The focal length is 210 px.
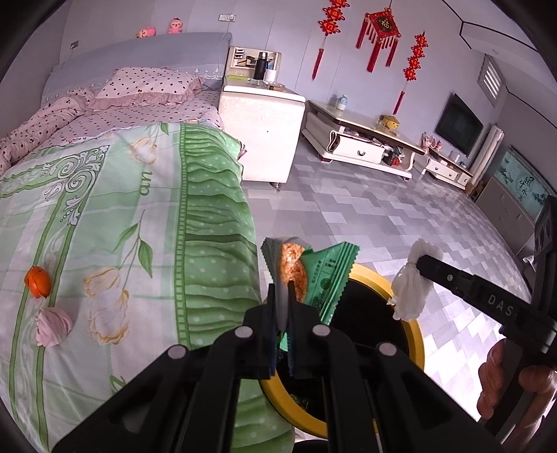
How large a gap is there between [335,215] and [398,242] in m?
0.491

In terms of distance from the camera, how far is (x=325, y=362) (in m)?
0.066

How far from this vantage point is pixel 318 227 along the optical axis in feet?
3.931

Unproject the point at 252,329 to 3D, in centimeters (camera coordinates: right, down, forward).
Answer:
(-1.1, 3.7, 8.0)

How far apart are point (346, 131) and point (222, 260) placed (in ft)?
6.217

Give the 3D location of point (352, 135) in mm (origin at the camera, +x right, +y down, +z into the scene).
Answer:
(682, -937, 1725)

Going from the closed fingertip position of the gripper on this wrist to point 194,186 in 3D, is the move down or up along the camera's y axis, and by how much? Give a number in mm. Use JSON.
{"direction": "up", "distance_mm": 127}

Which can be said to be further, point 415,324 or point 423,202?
point 423,202

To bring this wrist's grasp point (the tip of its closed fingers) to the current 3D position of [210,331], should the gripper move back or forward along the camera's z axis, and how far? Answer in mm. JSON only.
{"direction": "forward", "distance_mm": 78}

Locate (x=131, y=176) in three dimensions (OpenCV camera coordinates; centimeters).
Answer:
(-29.2, -12.1, 34.1)

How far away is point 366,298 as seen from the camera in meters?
0.349

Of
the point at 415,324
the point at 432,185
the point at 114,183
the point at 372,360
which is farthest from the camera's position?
the point at 432,185

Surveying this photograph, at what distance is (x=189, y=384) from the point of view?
57 millimetres

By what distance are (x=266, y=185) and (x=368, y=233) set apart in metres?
0.730

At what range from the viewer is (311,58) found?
161.8cm

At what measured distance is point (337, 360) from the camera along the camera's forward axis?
0.203 feet

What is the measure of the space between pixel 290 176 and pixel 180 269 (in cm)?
139.6

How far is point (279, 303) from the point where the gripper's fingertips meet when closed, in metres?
0.031

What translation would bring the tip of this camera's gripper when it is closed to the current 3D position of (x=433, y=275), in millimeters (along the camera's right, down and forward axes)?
(133, -2, 16)

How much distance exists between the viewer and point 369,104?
2.095 metres

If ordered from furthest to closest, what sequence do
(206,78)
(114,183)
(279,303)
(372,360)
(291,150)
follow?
(206,78) → (291,150) → (114,183) → (279,303) → (372,360)

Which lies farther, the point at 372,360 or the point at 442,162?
the point at 442,162

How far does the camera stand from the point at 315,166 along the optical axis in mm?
1780

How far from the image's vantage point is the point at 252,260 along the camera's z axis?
0.320 m

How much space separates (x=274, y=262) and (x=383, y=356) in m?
0.075

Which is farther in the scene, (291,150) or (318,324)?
(291,150)

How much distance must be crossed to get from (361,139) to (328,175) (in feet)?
1.746
